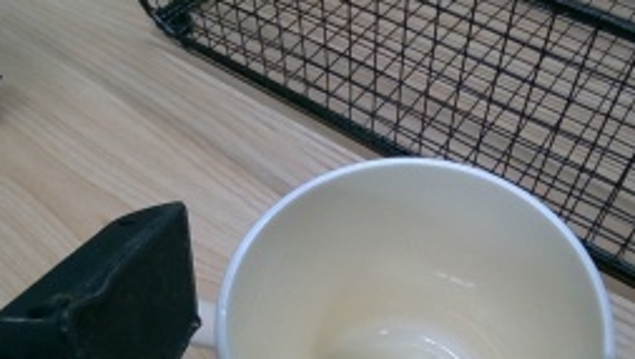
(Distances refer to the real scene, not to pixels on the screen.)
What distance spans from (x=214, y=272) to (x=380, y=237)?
3.93 inches

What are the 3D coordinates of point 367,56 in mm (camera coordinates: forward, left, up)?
(297, -28, 66)

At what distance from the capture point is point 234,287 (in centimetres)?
12.1

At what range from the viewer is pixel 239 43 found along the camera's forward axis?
31.5 cm

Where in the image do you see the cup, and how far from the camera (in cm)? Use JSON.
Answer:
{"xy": [420, 337], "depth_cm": 16.3}

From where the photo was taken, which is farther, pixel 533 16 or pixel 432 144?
pixel 533 16

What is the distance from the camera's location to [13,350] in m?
0.062

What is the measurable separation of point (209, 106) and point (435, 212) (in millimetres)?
179

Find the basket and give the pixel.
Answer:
(543, 51)

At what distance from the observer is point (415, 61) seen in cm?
29.3

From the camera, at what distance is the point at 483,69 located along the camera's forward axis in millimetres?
289

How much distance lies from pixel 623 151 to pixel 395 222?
0.538 feet

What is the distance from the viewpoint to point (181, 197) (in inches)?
9.88

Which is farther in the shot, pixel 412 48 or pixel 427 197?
pixel 412 48

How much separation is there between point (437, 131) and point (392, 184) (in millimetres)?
136

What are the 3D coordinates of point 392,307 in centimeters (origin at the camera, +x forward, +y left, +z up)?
(16.1, -2.3, -3.9)

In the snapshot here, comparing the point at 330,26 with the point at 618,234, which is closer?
the point at 618,234

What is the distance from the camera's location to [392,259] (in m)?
0.150

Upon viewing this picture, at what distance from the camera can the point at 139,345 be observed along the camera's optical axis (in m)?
0.075
